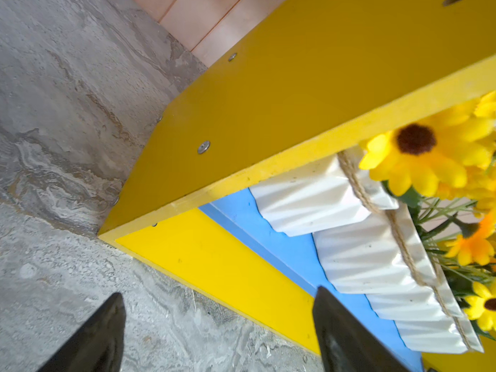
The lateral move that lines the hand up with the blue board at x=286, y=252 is 6 centimeters right.
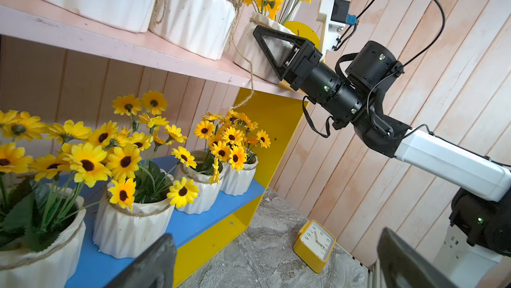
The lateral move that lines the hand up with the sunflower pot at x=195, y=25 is 9 centimeters left.
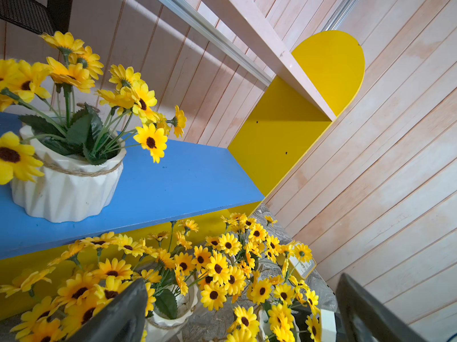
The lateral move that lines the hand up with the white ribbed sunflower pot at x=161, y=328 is 11 centimeters left.
